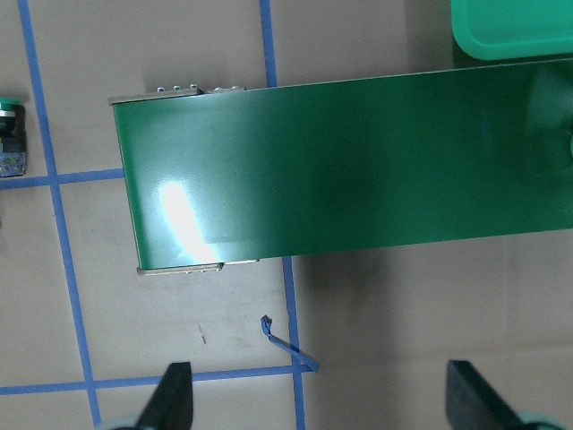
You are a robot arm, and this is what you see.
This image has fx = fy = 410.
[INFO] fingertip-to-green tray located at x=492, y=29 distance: 15.8 inches
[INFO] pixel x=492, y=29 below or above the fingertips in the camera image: above
